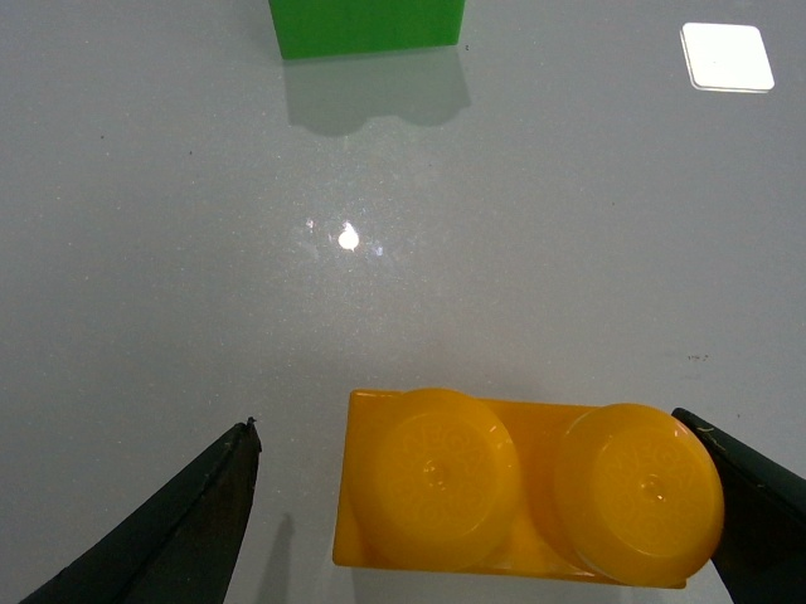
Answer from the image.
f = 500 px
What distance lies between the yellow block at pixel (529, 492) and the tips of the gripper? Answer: 2.4 centimetres.
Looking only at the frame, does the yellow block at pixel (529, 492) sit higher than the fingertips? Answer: No.
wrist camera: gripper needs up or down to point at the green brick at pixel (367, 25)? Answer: Up.
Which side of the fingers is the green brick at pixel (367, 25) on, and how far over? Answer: Left: 2.1 centimetres.
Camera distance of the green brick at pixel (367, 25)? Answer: 17.1 centimetres.
